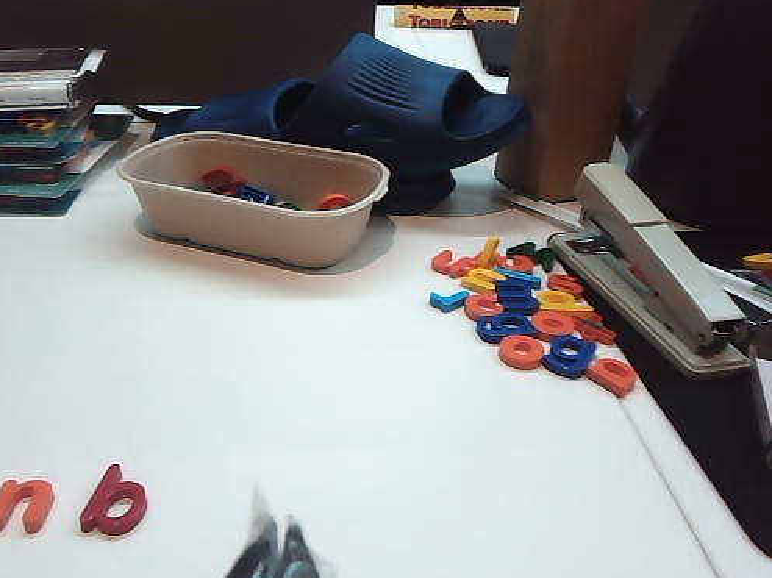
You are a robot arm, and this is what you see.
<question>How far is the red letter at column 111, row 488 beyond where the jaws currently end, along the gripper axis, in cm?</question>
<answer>14.1 cm.</answer>
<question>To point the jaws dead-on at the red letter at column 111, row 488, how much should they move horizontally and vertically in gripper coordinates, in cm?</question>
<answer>Left: 9.1 cm, then down: 15.3 cm.</answer>
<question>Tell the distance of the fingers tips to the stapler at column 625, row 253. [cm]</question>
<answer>38.3 cm.</answer>
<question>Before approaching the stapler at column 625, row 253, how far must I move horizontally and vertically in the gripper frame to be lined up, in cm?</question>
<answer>Right: 17.2 cm, then down: 13.7 cm.</answer>
